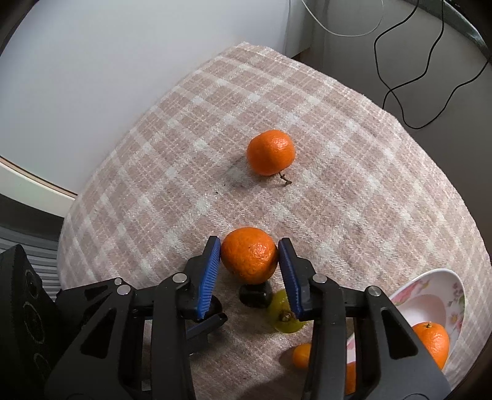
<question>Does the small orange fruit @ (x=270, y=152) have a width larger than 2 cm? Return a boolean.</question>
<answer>true</answer>
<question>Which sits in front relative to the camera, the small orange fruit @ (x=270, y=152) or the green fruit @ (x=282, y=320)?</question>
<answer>the green fruit</answer>
